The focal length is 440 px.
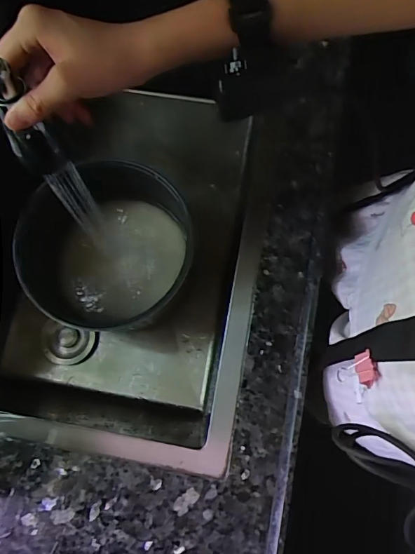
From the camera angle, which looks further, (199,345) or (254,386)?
(199,345)

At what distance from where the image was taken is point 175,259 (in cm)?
67.2

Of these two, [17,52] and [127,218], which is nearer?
[17,52]

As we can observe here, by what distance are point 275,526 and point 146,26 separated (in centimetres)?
45.7

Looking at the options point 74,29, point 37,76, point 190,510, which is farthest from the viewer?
point 190,510

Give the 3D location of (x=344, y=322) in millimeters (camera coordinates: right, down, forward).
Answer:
(158, 53, 502)

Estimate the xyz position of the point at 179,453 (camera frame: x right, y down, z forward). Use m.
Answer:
(-0.030, 0.186, 0.461)

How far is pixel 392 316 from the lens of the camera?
34.7 centimetres

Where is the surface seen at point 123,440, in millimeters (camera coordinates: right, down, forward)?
(-90, 173, 464)

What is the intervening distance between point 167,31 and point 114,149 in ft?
1.490

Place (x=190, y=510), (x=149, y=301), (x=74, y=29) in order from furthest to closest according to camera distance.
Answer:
(x=149, y=301) → (x=190, y=510) → (x=74, y=29)

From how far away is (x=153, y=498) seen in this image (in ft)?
1.476

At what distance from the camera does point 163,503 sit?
0.449m

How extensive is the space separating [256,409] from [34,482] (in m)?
0.243

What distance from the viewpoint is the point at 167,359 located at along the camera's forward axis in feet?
2.202

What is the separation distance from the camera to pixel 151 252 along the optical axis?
671 millimetres

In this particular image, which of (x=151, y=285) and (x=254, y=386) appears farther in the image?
(x=151, y=285)

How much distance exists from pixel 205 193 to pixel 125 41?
0.429 meters

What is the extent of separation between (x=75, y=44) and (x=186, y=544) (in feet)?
1.496

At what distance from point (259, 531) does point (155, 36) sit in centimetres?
45.4

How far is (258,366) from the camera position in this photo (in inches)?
18.58

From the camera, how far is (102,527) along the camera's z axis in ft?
1.462

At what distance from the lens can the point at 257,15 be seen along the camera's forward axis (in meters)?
0.292
